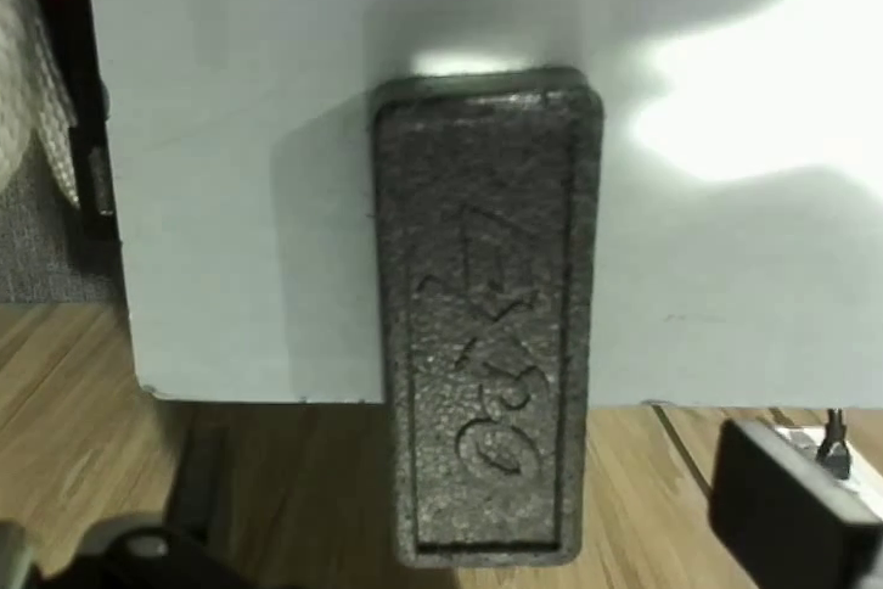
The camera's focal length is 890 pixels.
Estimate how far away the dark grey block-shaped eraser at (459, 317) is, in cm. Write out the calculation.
Actual size ≈ 5.0 cm
Edge pixels: (379, 318), (590, 316)
Apparent size = √((590 − 379)² + (318 − 316)²) = 211 px
Depth = focal length × actual size / apparent size = 890 × 5.0 / 211 = 21.1 cm
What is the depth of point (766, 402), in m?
0.240
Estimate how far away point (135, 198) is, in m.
0.240
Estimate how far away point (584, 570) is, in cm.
60.2
